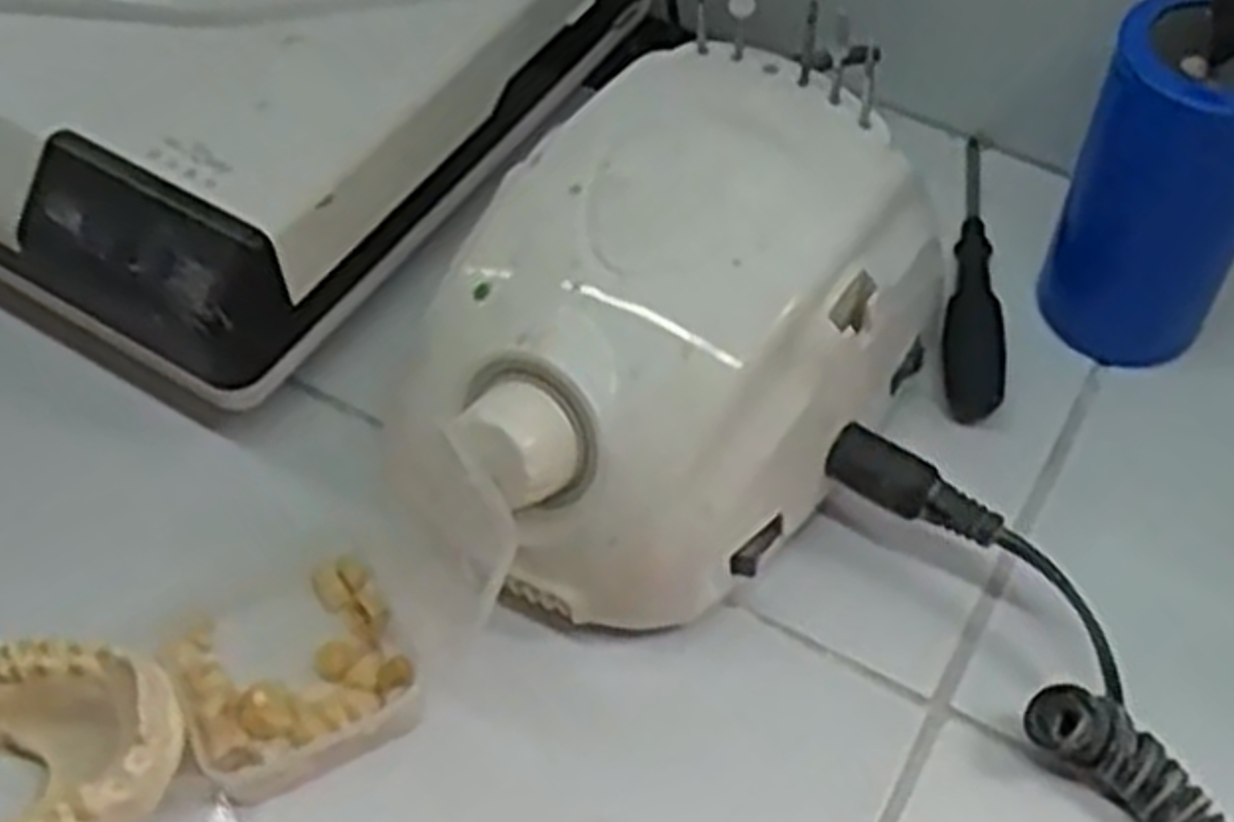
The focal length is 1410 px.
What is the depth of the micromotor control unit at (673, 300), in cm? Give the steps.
Edge pixels: (872, 82), (508, 588)
Real size ≈ 16.1 cm
Size in pixels = √((872 − 508)² + (588 − 82)²) = 623 px
Distance from the camera = focal length × real size ÷ size in pixels = 1410 × 16.1 ÷ 623 = 36.4 cm
